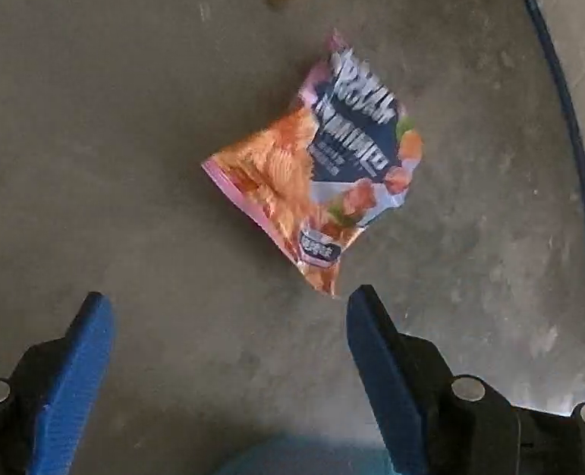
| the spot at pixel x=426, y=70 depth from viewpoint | 44.9 centimetres |
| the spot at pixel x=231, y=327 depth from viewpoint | 30.1 centimetres |
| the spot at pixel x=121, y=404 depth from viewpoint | 25.7 centimetres |
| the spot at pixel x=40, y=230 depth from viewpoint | 24.5 centimetres |
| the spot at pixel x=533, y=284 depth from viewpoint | 50.1 centimetres |
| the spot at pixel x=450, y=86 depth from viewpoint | 46.6 centimetres |
